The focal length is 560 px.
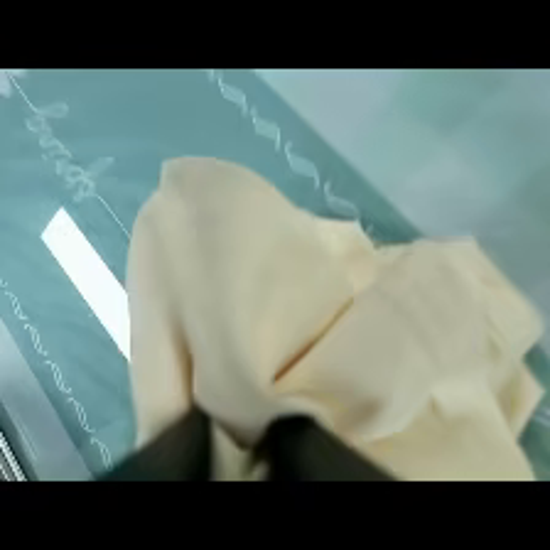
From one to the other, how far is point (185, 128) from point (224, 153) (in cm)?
4.0

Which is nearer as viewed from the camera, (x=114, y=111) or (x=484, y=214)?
(x=484, y=214)

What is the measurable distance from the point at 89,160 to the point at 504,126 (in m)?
0.28

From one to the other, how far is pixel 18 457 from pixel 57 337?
0.349 ft

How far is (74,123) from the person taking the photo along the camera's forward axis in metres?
0.44

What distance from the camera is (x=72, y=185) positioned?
1.412 ft

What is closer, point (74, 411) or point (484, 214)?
point (484, 214)

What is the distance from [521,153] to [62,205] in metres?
0.33

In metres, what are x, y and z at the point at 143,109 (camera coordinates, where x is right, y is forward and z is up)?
(-0.067, 0.399, 0.139)

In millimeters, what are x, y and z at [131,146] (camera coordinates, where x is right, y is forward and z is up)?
(-76, 400, 113)

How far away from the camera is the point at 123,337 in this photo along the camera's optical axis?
0.41 m

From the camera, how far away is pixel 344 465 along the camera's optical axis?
139mm

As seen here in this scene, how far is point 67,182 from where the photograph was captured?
434mm

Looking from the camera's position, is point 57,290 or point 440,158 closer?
point 440,158

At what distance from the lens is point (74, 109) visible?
440 millimetres

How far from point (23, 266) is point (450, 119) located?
344 mm

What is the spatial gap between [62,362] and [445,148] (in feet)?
1.03

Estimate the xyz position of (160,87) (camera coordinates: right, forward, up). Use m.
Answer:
(-0.054, 0.391, 0.152)

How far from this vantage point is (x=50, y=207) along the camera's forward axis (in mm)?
452

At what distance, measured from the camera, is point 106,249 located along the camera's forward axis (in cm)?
41.4

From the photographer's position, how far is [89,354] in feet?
1.39
